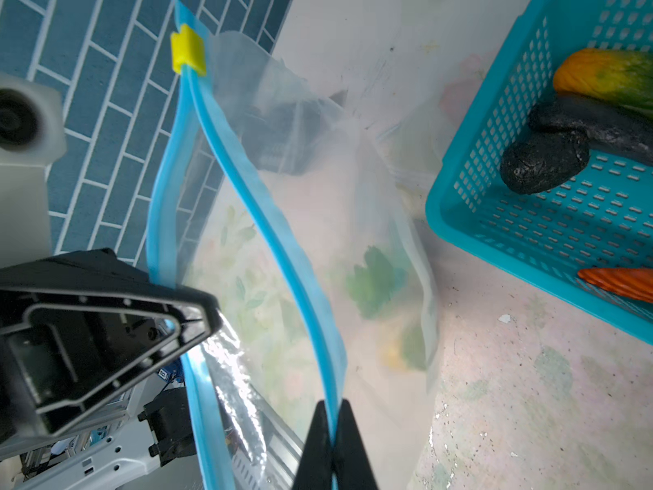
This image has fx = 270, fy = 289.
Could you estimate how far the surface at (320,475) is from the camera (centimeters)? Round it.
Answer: 6 centimeters
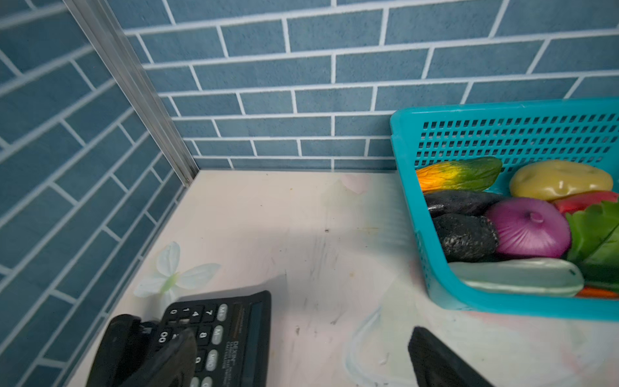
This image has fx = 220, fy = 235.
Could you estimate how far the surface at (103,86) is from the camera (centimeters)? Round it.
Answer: 34 centimeters
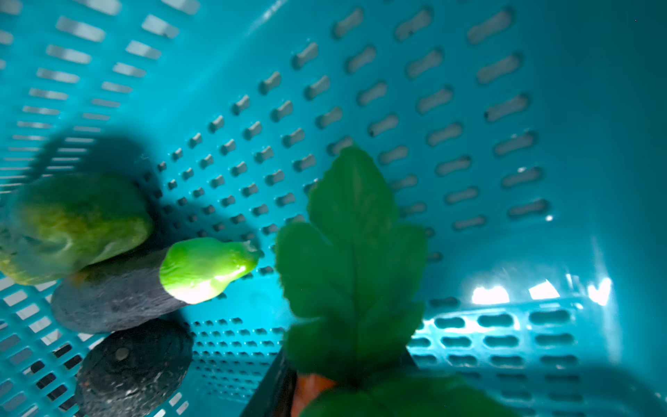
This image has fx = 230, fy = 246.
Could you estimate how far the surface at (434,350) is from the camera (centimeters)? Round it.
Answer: 10 centimeters
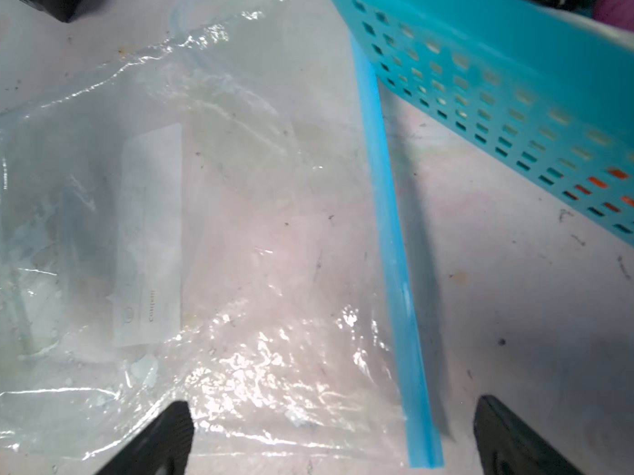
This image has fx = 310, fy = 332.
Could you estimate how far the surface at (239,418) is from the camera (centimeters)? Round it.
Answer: 17 centimeters
